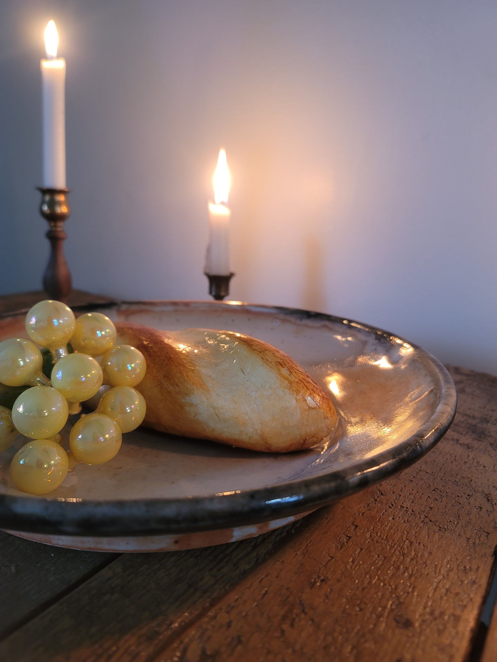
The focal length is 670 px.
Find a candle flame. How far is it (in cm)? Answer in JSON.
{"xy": [221, 179], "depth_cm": 56.1}
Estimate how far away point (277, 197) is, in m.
0.62
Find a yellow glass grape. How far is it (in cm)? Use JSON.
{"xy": [51, 326], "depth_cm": 33.0}
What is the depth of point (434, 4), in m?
0.50
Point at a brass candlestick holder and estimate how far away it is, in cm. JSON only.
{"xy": [56, 239], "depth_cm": 59.3}
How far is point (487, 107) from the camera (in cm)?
49.6
